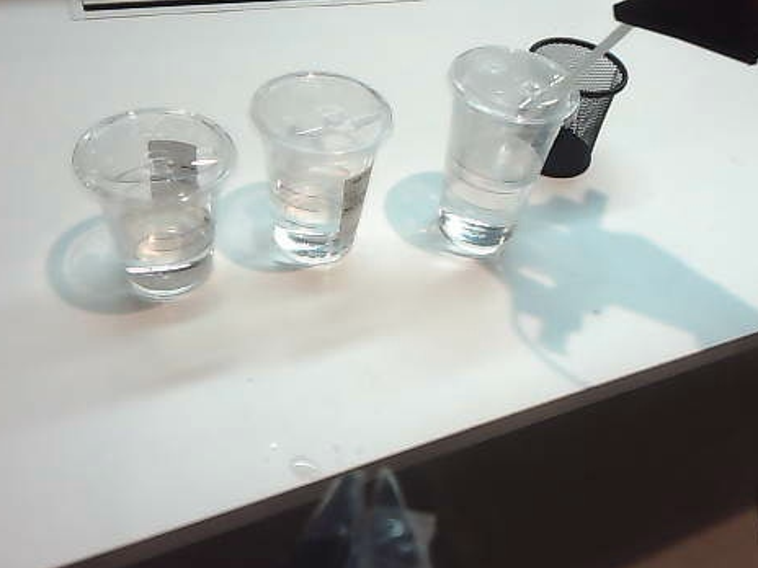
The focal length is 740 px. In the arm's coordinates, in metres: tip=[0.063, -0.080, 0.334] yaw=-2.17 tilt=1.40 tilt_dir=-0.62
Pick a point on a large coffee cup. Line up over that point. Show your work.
Large coffee cup: pixel (500, 149)
Going straight down, the gripper lands: below the image
Error right in the image ~ 0.075 m
Error up in the image ~ 0.387 m
Image right, in the arm's axes = (cos(yaw), sin(yaw)) = (cos(-2.17), sin(-2.17)) = (-0.564, -0.826)
Image up, in the arm's axes = (-sin(yaw), cos(yaw)) = (0.826, -0.564)
Move = error right * image right + error up * image up = 0.075 * (-0.564, -0.826) + 0.387 * (0.826, -0.564) = (0.277, -0.280) m
Target = tip + move = (0.063, -0.080) + (0.277, -0.280) = (0.340, -0.360) m
Length of the move = sqrt(0.277**2 + (-0.280)**2) = 0.394 m
Already lined up (within 0.02 m)? 0.394 >= 0.02, so no
